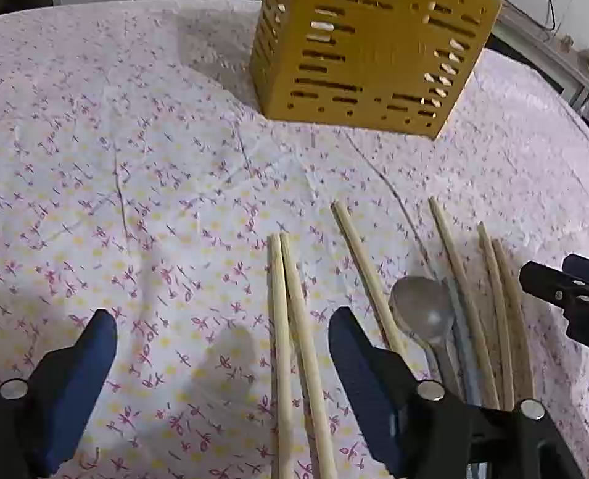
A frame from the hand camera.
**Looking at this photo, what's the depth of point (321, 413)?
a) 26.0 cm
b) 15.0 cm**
b

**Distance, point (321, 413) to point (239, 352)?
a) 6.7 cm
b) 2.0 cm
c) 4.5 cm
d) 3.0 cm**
c

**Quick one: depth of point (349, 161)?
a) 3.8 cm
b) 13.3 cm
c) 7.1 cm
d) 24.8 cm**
d

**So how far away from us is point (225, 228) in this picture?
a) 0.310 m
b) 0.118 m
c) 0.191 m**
c

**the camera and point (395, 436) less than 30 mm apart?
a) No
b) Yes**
a

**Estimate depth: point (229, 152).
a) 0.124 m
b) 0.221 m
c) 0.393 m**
b

